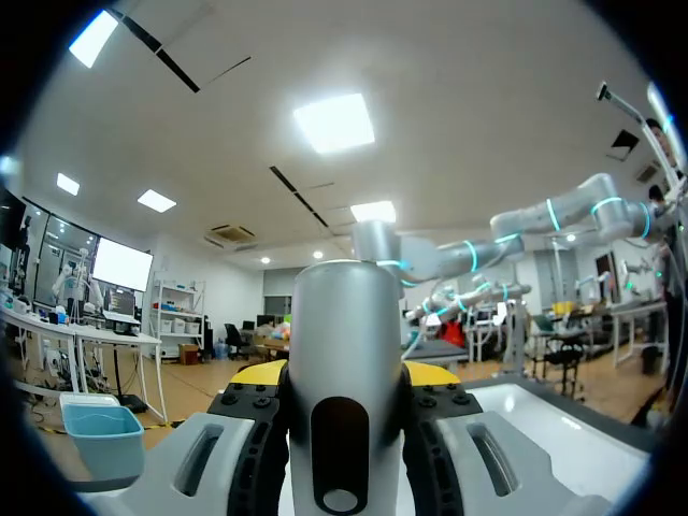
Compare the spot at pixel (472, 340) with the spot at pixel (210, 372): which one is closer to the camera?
The spot at pixel (210, 372)
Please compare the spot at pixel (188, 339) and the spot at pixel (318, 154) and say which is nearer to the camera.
The spot at pixel (318, 154)
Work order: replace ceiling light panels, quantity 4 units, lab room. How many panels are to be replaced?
The work order calls for 4 units to be replaced.
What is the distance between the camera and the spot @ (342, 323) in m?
Approx. 0.08 m
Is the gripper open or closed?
Closed around a silver cylinder
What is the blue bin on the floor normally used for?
It is normally used for holding rubbish.
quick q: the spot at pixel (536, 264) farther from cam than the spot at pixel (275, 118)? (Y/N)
Y
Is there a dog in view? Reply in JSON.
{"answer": "no"}
